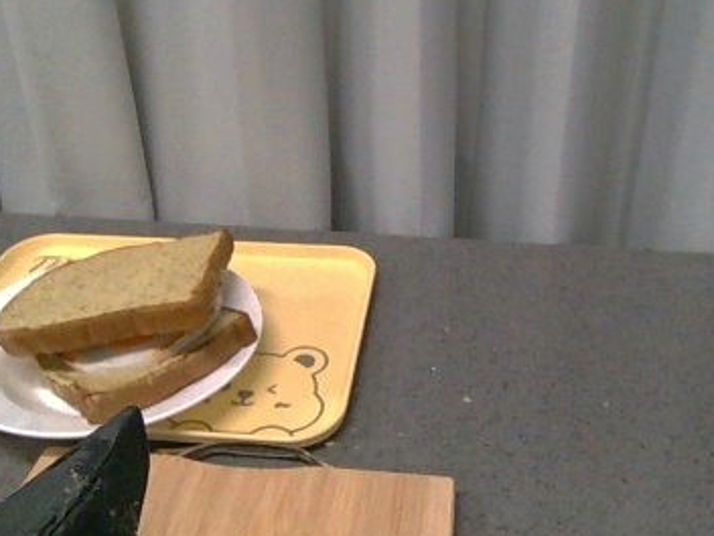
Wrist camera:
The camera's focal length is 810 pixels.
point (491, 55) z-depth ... 0.674 meters
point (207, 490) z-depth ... 0.457 meters
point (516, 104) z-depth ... 0.681 meters
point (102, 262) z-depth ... 0.565 meters
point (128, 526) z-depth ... 0.096 meters
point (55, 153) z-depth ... 0.716 meters
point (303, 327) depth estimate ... 0.605 meters
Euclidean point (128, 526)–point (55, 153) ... 0.677 meters
